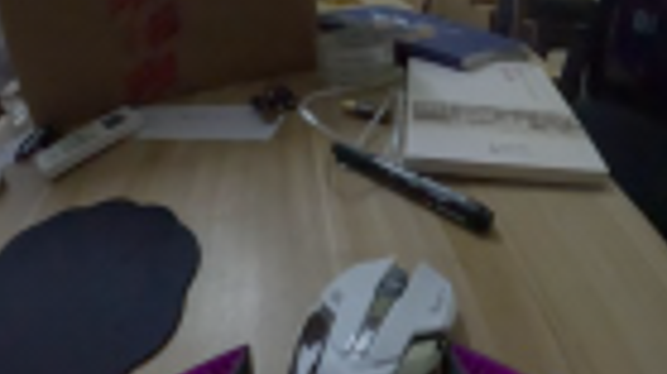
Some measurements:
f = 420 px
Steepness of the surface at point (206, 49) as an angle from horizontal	89°
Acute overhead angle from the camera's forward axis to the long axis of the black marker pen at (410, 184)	41°
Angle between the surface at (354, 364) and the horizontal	11°
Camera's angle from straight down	53°
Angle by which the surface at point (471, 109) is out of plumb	89°
